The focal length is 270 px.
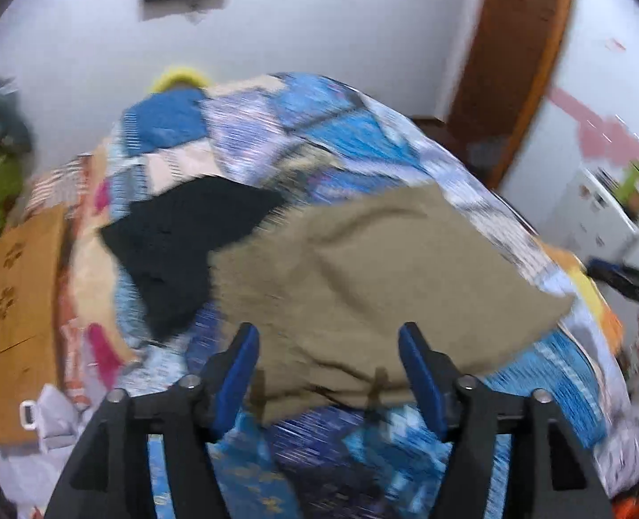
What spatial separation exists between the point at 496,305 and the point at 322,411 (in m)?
0.177

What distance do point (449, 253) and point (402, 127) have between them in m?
0.463

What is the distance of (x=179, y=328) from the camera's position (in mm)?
292

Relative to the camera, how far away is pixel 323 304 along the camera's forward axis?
20.7 cm

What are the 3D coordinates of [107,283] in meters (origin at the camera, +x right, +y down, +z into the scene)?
(-0.298, 0.034, 0.298)

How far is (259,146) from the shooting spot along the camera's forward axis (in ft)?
1.827

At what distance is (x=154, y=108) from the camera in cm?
50.3

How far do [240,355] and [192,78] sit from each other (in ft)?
4.791

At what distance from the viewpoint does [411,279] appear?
0.209 meters

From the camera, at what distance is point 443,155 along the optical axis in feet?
1.847

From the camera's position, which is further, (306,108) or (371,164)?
(306,108)

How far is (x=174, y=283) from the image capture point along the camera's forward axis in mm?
318

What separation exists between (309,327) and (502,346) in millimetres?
152

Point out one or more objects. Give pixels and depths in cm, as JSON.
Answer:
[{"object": "patterned bed", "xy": [306, 119], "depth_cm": 61.3}, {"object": "khaki pants", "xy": [372, 274], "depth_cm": 21.9}]

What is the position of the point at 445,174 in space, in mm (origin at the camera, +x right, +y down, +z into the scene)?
(285, -193, 554)

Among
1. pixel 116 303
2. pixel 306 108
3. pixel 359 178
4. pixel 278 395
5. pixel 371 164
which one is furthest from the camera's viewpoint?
pixel 306 108

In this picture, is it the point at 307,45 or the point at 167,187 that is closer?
the point at 167,187

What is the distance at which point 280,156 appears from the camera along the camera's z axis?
0.478 metres
